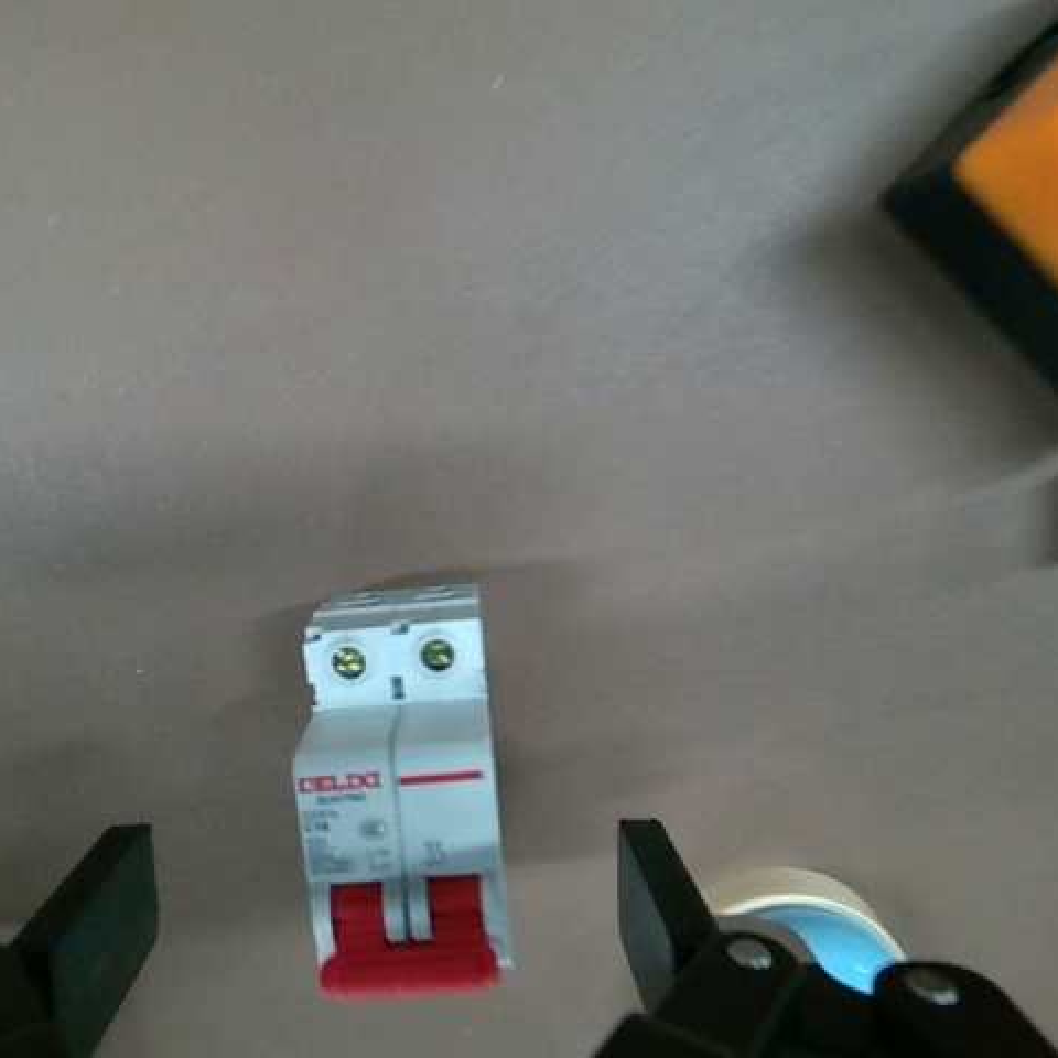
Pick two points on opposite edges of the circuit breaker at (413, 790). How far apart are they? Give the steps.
True size ≈ 3.7 cm
Endpoints: (296, 802), (498, 783)
Apparent size = √((498 - 296)² + (802 - 783)²) = 203 px
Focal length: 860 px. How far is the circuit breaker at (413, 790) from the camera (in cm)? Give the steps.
Distance = focal length × true size / apparent size = 860 × 3.7 / 203 = 15.7 cm
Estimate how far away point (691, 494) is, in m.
0.205
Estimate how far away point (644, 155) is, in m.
0.192
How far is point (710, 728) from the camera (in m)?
0.215
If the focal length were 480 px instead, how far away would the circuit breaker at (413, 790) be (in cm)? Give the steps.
Distance = focal length × true size / apparent size = 480 × 3.7 / 203 = 8.7 cm
